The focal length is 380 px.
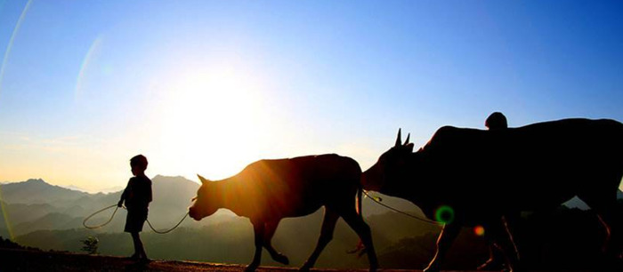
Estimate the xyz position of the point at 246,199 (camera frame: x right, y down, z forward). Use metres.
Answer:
(-1.62, 1.60, 9.59)

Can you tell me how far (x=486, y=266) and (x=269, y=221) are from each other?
216 inches

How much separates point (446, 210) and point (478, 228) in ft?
6.61

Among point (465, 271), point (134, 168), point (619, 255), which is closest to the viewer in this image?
point (619, 255)

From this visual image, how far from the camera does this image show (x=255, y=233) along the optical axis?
887 cm

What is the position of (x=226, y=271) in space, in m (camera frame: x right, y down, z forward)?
(-1.81, 2.90, 8.16)

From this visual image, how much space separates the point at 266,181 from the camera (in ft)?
31.3

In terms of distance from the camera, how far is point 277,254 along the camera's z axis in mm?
8969

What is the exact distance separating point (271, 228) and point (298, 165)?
1.80m

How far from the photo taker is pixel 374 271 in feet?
25.4

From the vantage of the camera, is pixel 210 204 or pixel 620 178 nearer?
pixel 620 178

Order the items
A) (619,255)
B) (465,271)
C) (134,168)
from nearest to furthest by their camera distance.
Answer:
1. (619,255)
2. (465,271)
3. (134,168)

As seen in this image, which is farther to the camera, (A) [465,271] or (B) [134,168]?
(B) [134,168]

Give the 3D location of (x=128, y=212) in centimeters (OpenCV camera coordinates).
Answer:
(-493, 208, 1031)

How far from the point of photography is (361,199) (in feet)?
29.8

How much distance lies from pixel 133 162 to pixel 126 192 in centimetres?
90

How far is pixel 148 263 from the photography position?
9234mm

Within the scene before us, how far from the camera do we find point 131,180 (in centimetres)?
1076

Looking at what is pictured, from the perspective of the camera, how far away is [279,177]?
9.47 m

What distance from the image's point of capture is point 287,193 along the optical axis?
9.29m

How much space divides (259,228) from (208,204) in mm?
1795

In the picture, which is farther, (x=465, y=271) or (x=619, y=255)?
(x=465, y=271)

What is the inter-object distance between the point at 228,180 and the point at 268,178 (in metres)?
1.17
